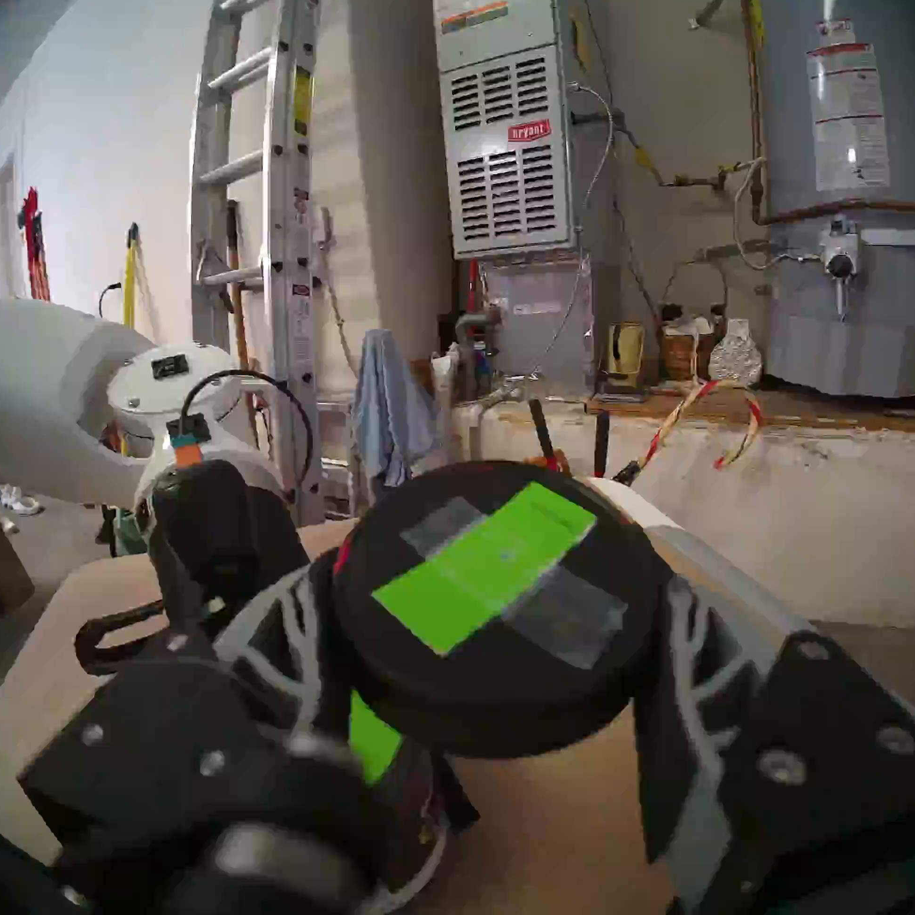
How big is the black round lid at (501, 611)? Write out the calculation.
True size ~ 6.5 cm
Endpoints: (335, 578), (654, 642)
Size in pixels = sqrt((654 - 335)**2 + (642 - 578)**2) = 325 px
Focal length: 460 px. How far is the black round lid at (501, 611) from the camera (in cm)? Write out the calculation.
Distance = focal length * true size / size in pixels = 460 * 6.5 / 325 = 9.2 cm
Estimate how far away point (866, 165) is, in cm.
92.8
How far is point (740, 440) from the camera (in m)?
1.104
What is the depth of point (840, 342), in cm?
105.1
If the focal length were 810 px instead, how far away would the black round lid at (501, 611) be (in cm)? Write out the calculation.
Distance = focal length * true size / size in pixels = 810 * 6.5 / 325 = 16.2 cm
